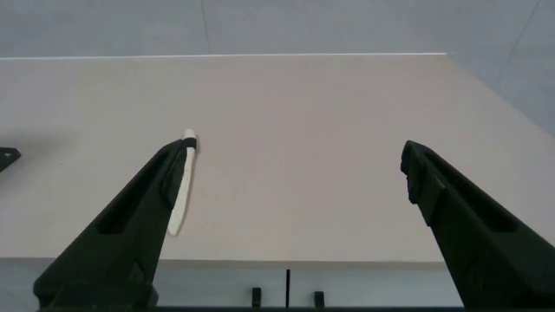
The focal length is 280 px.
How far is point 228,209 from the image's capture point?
1.154 feet

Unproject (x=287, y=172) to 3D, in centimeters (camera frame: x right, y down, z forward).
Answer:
(1.6, 2.4, 39.4)

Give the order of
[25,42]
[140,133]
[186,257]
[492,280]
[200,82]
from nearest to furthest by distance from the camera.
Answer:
1. [492,280]
2. [186,257]
3. [140,133]
4. [200,82]
5. [25,42]

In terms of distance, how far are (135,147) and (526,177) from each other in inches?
22.43

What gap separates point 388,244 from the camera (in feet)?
1.038

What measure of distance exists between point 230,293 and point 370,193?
24.2 cm

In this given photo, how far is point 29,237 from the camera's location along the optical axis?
0.327m

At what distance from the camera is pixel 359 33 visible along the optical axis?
737 mm

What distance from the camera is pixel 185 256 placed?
30.8cm

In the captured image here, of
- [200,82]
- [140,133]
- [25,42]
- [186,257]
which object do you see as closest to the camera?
[186,257]

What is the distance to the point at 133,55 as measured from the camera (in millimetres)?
771

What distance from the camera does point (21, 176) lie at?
15.61 inches

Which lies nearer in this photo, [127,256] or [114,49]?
[127,256]

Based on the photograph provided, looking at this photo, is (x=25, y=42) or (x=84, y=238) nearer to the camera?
(x=84, y=238)

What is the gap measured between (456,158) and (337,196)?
199mm

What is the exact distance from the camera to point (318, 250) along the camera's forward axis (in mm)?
312

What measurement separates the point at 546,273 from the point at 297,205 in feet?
0.975

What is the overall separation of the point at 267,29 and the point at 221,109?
0.344 metres

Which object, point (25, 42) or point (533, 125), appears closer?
point (533, 125)

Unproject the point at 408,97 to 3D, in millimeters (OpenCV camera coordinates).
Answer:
(253, -112, 535)

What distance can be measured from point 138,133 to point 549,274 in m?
0.497

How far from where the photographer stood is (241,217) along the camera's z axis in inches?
13.48

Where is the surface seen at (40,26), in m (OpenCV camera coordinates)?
(-0.617, -0.339, 0.729)
